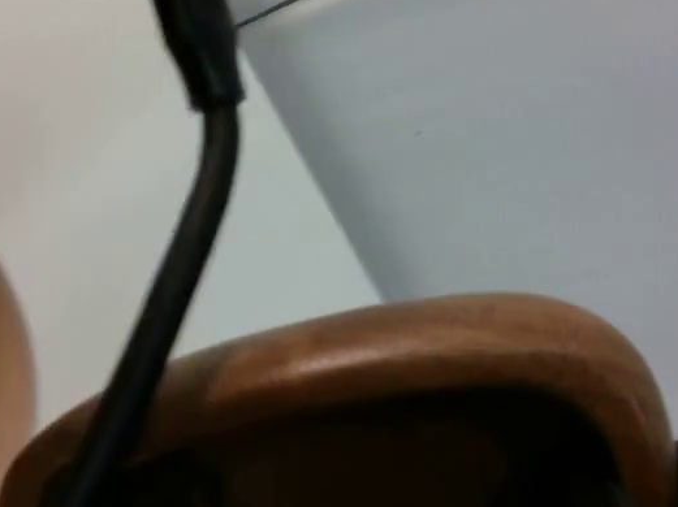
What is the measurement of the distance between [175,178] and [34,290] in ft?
0.36

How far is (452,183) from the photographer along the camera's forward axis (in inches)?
22.33

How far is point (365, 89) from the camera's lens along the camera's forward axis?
55.5 centimetres

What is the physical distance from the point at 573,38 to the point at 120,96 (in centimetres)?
25.6

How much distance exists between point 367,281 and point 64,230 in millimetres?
238

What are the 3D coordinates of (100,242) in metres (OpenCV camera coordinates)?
(-0.125, -0.006, 0.417)

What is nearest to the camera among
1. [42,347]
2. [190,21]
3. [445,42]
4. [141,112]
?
[190,21]

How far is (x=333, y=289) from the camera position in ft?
1.79

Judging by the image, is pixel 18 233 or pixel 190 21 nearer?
pixel 190 21

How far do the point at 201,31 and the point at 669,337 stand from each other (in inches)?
19.91

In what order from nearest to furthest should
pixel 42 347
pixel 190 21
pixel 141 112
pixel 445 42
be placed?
1. pixel 190 21
2. pixel 42 347
3. pixel 141 112
4. pixel 445 42

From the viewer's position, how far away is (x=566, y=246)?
1.804 ft

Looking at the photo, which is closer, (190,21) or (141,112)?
(190,21)

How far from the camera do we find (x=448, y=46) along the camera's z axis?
0.50 meters

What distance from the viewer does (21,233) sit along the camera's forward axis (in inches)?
15.15

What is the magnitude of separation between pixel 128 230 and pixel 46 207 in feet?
0.15

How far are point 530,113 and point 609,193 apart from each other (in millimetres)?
71

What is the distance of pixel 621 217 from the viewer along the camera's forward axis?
1.692 feet

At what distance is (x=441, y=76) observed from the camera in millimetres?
519

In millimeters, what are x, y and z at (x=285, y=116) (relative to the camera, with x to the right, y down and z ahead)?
(-36, -93, 539)

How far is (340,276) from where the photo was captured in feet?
1.81

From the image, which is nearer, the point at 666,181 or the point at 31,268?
the point at 31,268

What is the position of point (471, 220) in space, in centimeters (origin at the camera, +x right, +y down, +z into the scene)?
(9.6, -2.4, 57.9)
